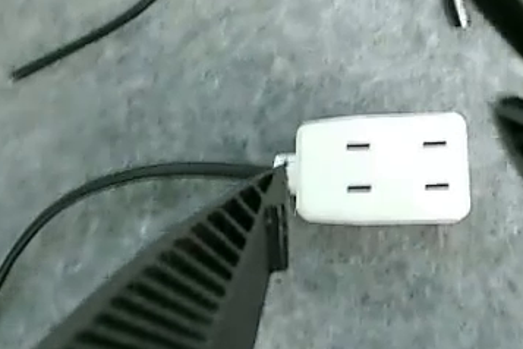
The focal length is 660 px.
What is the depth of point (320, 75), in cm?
21.1
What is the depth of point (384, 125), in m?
0.190
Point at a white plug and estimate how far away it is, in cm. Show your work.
Position in the image: (359, 170)
Opposite edges: (373, 116), (377, 223)
Apparent size = √((377 − 373)² + (223 − 116)²) = 107 px
Physical size ≈ 3.0 cm
Depth = focal length × physical size ÷ apparent size = 660 × 3.0 ÷ 107 = 18.5 cm
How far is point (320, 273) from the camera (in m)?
0.204
